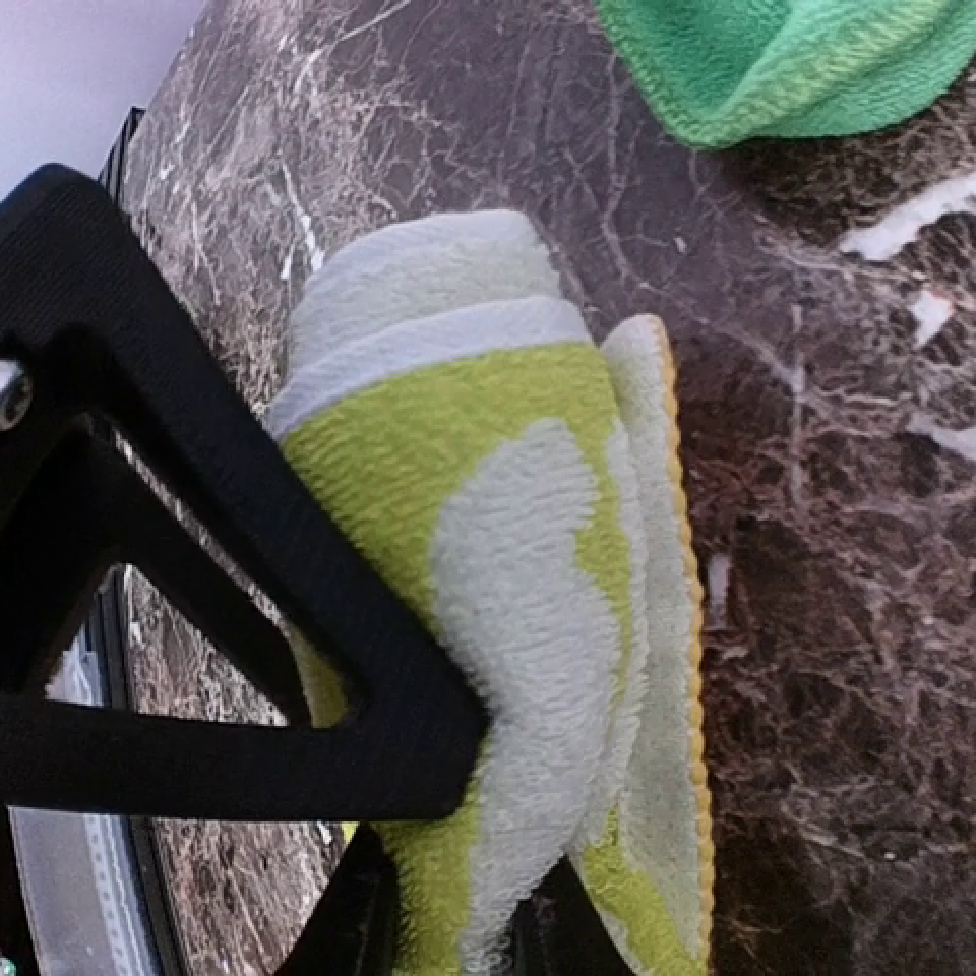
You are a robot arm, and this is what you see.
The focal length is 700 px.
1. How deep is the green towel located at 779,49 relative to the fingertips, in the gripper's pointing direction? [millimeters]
Roughly 23 millimeters.
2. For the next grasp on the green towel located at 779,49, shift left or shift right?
That's right.
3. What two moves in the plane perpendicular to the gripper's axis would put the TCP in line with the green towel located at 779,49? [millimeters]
Move the gripper 40 millimeters to the right and 107 millimeters up.
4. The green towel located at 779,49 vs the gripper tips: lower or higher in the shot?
The green towel located at 779,49 is higher in the shot.
